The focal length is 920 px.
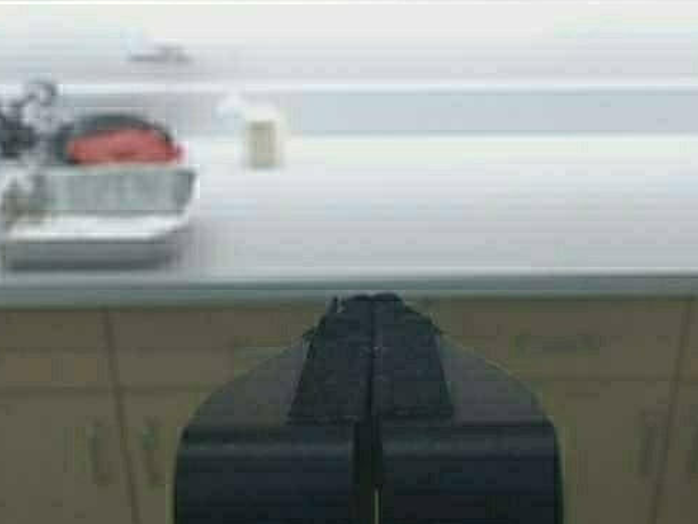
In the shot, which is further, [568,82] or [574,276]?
[568,82]

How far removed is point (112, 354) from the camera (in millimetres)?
1185

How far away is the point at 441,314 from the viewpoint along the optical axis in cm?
115.0

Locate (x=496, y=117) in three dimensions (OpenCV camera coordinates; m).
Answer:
(0.254, -0.250, 1.577)

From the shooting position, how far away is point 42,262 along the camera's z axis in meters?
1.146

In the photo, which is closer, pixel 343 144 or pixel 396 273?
pixel 396 273

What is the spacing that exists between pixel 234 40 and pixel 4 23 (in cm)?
36.6

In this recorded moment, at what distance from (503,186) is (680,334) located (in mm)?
358

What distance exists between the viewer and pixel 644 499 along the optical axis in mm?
1292

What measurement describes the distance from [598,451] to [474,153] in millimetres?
530

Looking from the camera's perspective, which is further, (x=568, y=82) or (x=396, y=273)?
(x=568, y=82)

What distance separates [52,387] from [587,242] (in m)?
0.722

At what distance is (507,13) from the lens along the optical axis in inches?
59.16

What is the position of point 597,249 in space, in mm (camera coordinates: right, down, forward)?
(322, -17, 1173)

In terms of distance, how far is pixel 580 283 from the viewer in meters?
1.120

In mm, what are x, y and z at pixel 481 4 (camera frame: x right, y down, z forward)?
(217, -422, 1495)

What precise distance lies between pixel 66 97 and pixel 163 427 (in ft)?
2.066

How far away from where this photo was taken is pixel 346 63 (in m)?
1.538

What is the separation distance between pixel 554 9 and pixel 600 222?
1.437ft

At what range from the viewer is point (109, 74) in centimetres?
154.8

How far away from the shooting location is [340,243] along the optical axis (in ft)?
3.973
